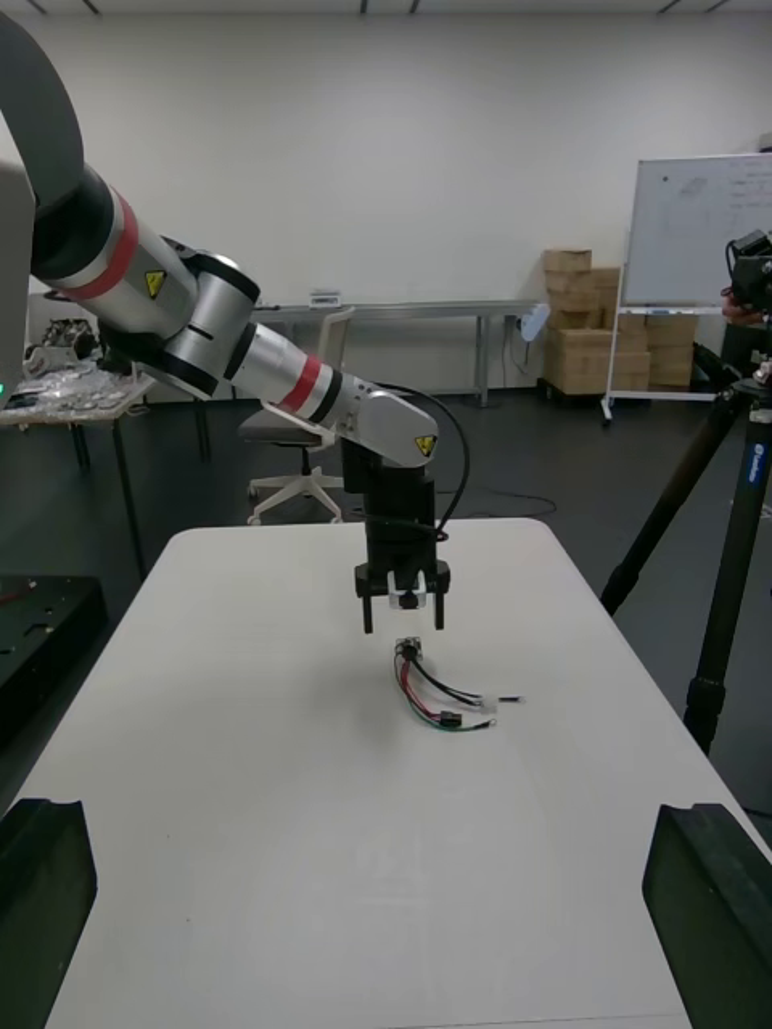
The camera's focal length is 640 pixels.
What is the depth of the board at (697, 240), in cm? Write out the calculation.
Real size ~ 90.2 cm
Edges: (696, 304), (699, 158)
Apparent size = sqrt((699 - 696)**2 + (304 - 158)**2) = 146 px
Distance from the camera = focal length * real size / apparent size = 640 * 90.2 / 146 = 395.4 cm
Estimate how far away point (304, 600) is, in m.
1.00
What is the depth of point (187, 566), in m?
1.12
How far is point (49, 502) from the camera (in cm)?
349.4
